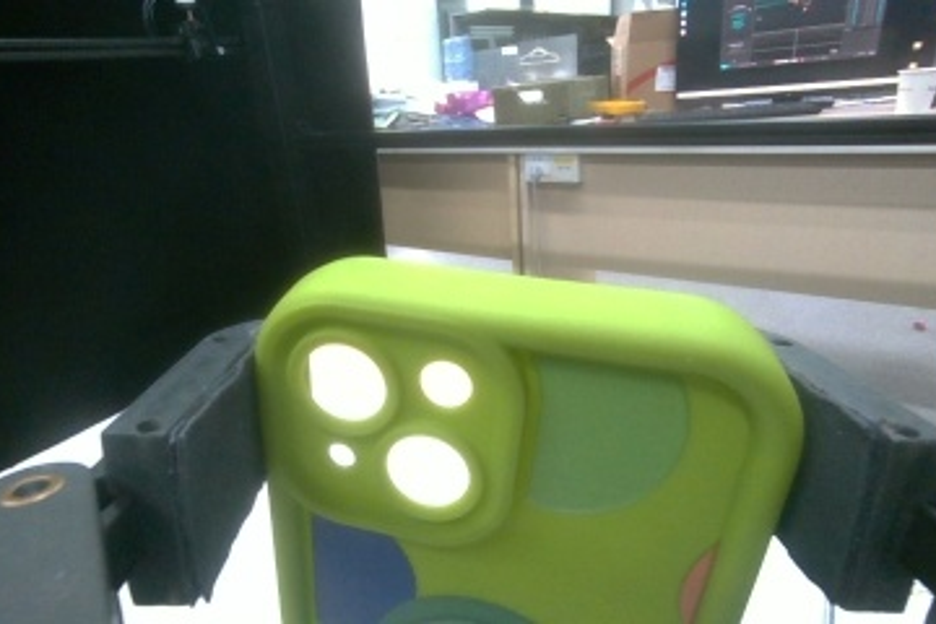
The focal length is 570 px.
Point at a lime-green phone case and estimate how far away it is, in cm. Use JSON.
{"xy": [534, 432], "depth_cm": 8.1}
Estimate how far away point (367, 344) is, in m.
0.081
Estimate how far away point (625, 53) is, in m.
1.686
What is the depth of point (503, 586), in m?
0.089
